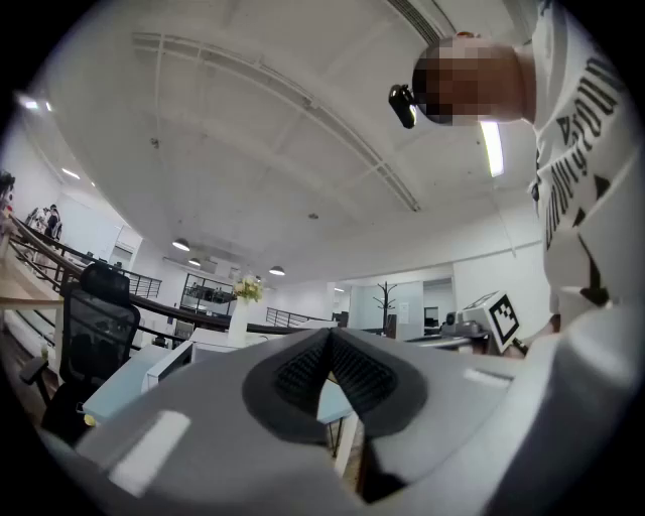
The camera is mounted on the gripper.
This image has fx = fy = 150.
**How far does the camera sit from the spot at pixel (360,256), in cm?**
369.8cm

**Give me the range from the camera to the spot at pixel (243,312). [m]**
0.719m

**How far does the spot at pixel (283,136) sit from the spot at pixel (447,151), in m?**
2.537m

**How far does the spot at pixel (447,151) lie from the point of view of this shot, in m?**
1.613m

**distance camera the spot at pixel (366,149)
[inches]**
72.2in

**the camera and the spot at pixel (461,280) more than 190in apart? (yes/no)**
no

